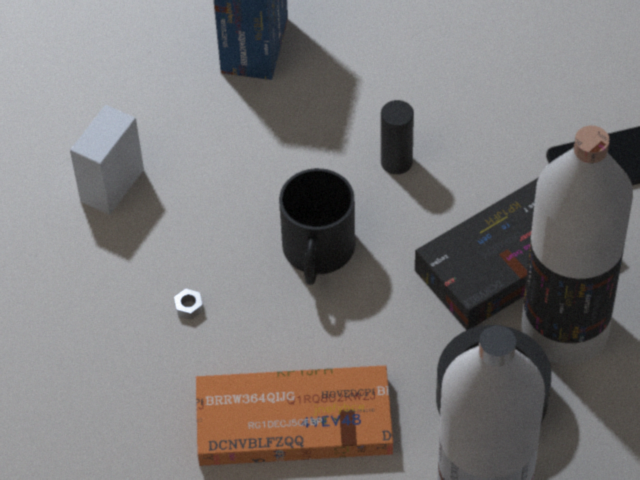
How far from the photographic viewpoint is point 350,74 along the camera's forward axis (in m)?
2.240

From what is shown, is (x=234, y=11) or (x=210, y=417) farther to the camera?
(x=234, y=11)

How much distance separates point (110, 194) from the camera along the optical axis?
211.8 cm

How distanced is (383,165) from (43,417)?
45.2cm

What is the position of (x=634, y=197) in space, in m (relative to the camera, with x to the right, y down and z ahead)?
(0.330, -0.045, 2.137)

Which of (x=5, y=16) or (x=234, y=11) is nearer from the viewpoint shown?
(x=234, y=11)

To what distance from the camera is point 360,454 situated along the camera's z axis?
1965mm

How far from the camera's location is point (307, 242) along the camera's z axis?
6.655 ft

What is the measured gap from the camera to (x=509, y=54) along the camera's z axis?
2251 millimetres

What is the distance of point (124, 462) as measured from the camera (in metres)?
1.971

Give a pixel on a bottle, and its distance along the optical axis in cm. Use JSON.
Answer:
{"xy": [576, 250], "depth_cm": 185.9}

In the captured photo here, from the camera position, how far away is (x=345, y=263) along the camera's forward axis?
209.5cm

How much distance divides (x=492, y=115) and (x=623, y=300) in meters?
0.269

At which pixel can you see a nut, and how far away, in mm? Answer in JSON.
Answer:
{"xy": [190, 310], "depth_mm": 2053}

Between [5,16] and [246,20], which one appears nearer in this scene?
[246,20]

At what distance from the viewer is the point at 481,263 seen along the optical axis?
80.58 inches

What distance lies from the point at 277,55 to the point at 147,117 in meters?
0.162

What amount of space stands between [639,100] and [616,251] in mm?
373

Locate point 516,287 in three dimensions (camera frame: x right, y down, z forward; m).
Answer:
(0.197, 0.048, 2.043)
